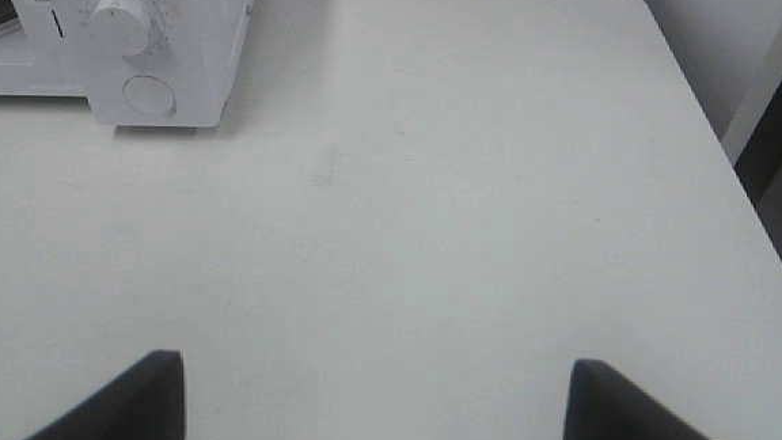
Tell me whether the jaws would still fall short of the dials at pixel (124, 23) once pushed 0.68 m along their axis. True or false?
false
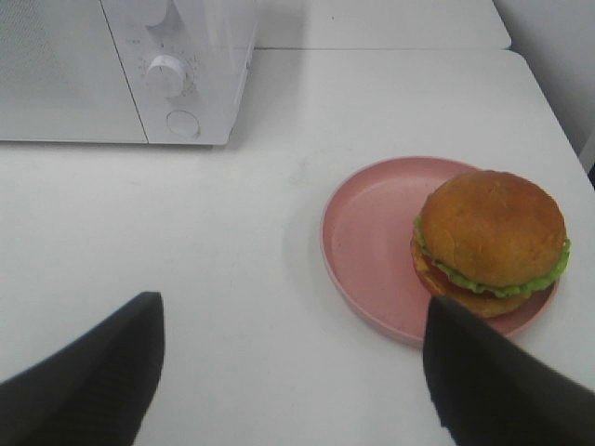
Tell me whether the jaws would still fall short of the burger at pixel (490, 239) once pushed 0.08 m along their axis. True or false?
true
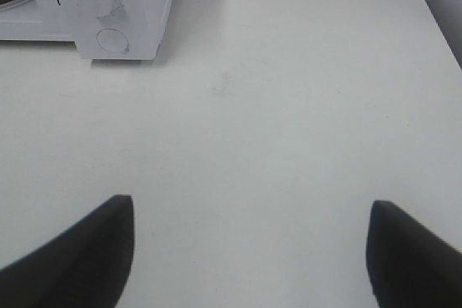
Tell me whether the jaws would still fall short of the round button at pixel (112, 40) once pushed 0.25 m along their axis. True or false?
true
